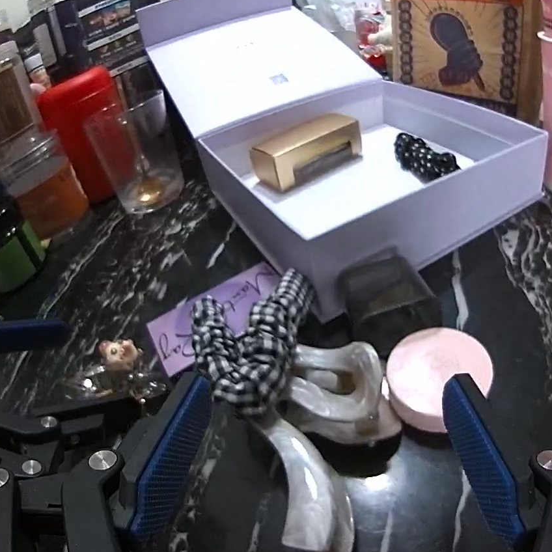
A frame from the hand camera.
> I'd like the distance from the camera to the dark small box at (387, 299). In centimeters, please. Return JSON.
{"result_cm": 19}
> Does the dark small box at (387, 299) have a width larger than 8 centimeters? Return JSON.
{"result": false}
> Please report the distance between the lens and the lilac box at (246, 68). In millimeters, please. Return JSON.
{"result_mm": 407}
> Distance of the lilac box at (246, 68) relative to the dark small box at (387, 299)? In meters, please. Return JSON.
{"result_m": 0.35}
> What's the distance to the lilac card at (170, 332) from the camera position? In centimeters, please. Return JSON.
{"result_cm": 22}
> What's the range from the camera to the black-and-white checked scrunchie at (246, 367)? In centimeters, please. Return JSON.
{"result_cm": 15}
